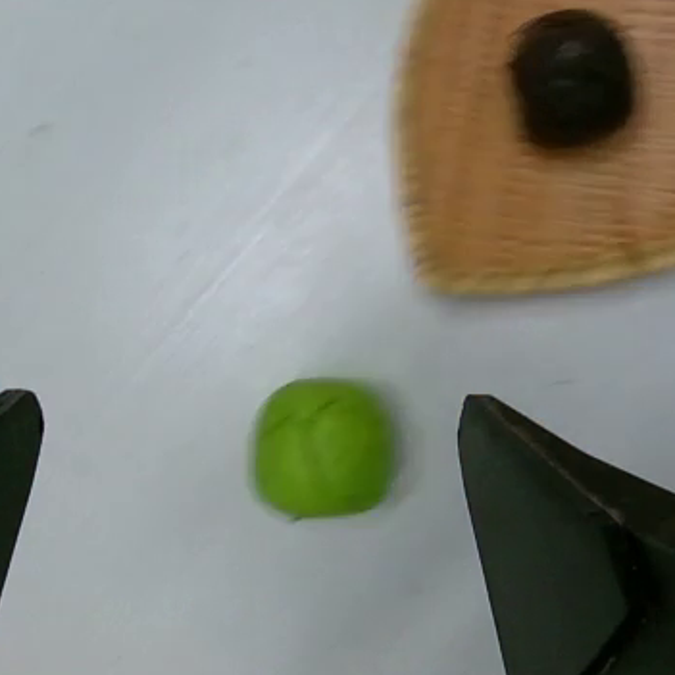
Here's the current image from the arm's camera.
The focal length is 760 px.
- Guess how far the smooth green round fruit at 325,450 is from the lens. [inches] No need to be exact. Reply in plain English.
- The distance from the camera to the smooth green round fruit at 325,450 is 13 inches.
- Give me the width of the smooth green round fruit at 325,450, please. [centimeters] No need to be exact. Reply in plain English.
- From the image, the width of the smooth green round fruit at 325,450 is estimated at 6 centimeters.
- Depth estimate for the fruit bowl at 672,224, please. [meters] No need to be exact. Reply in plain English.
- The camera sees the fruit bowl at 672,224 at a depth of 0.34 meters.
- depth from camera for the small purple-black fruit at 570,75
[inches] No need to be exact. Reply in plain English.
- The small purple-black fruit at 570,75 lies at roughly 13 inches from the camera.
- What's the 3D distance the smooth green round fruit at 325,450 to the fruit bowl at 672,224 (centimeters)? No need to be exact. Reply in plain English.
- Between the smooth green round fruit at 325,450 and the fruit bowl at 672,224, the distance is 19 centimeters.
